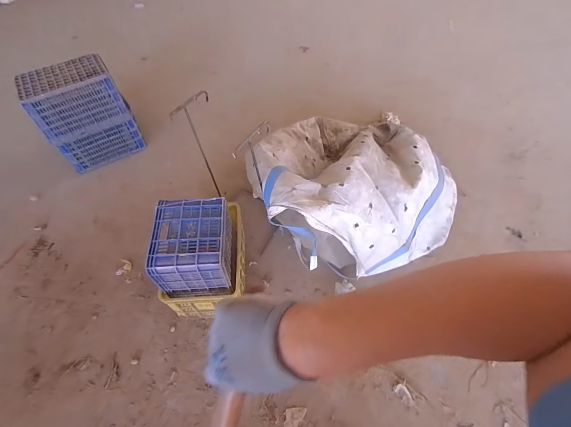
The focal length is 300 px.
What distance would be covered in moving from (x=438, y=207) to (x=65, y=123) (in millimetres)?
2150

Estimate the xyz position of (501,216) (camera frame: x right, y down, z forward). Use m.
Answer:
(1.272, 0.022, 1.837)

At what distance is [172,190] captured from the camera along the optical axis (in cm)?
205.7

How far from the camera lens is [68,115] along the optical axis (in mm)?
1698

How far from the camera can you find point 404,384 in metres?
1.36

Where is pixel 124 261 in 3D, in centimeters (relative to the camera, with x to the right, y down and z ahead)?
(-88.0, 26.4, 159.3)

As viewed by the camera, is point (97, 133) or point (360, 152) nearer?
point (360, 152)

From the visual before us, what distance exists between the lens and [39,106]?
1548 millimetres

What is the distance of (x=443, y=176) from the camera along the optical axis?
65.04 inches

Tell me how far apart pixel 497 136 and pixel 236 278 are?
224.5 cm

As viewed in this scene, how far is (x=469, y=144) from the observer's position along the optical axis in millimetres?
2347

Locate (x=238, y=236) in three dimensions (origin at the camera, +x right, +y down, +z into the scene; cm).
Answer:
(-24.2, 11.9, 152.5)

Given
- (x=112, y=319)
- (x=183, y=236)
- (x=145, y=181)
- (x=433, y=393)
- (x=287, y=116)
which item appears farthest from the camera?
(x=287, y=116)

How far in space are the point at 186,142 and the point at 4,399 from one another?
64.79 inches

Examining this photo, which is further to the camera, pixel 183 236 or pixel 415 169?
pixel 415 169

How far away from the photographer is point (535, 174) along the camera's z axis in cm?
207.2

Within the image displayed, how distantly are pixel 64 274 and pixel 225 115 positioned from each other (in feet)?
5.08

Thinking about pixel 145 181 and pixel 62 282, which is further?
pixel 145 181

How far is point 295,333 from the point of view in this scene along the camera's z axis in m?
0.24

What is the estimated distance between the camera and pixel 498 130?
7.795 feet

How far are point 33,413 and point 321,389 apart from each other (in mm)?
1267

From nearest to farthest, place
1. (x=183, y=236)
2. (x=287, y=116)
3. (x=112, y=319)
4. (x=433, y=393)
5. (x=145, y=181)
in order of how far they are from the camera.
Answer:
(x=183, y=236)
(x=433, y=393)
(x=112, y=319)
(x=145, y=181)
(x=287, y=116)

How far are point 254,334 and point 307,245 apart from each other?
56.94 inches
